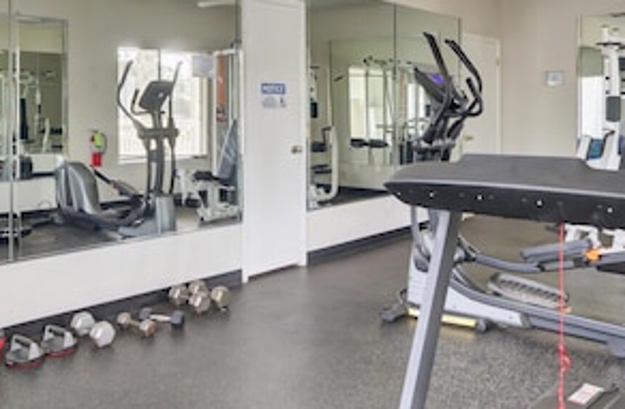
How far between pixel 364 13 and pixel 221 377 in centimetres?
452

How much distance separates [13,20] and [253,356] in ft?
8.52

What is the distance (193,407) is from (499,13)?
7618 mm

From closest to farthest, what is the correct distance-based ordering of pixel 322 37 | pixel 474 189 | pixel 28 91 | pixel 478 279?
pixel 474 189 < pixel 28 91 < pixel 478 279 < pixel 322 37

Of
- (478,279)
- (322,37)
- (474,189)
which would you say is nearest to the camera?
(474,189)

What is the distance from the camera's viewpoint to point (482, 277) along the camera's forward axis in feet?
16.4

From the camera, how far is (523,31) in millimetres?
8889

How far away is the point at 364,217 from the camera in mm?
6708

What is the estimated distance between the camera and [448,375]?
11.3 ft

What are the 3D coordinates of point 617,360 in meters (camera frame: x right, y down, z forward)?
(1.61, 0.82, 3.79)

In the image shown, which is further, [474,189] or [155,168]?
[155,168]

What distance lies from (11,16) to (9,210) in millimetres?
1255

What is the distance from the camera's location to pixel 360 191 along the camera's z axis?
6899 millimetres

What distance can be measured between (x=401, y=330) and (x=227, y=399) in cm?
143

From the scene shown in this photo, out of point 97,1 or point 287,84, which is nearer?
point 97,1

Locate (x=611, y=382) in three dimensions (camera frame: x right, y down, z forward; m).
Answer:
(1.46, 0.86, 3.50)

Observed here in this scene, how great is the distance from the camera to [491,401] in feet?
10.4

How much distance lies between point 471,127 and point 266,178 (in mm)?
4150

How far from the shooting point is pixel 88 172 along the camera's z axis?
4731 millimetres

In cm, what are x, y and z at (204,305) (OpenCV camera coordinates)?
(-74, 66, 439)

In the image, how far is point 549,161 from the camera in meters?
1.60

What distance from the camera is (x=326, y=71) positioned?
6.69 m

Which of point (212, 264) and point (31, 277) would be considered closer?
point (31, 277)
